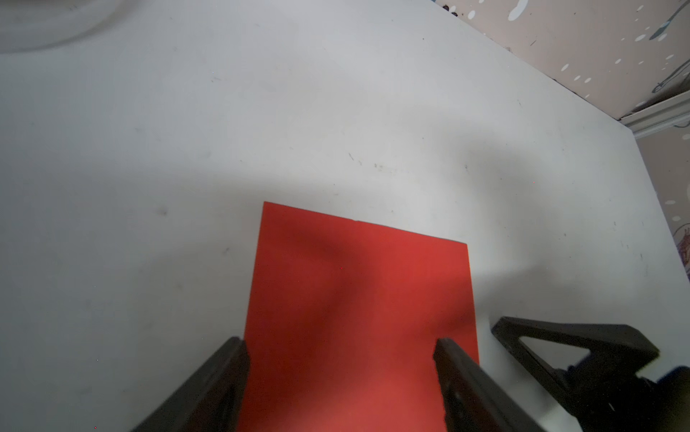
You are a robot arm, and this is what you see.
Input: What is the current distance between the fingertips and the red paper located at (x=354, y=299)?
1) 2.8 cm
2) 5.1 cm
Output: 1)
